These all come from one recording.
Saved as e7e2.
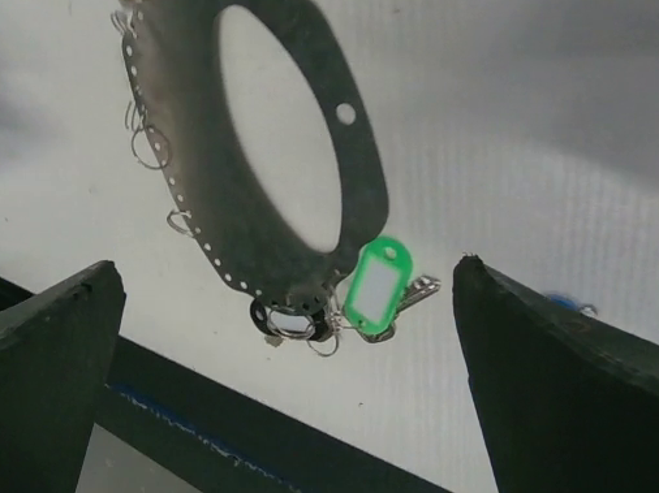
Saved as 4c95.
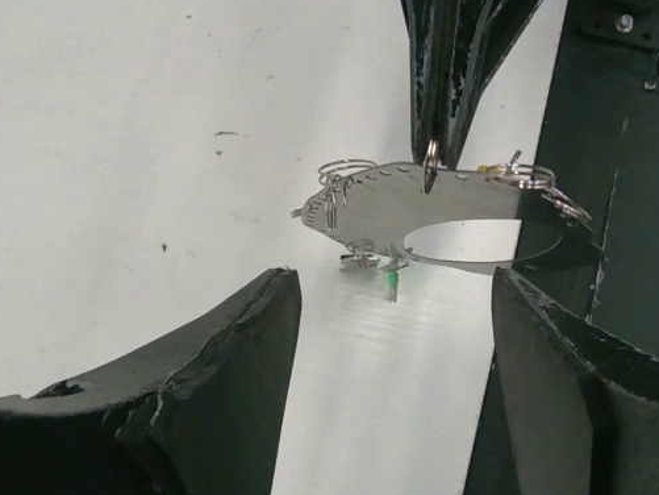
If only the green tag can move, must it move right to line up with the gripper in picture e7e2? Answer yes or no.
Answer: No.
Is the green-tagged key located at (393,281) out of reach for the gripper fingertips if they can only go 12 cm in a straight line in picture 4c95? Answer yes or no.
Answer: Yes.
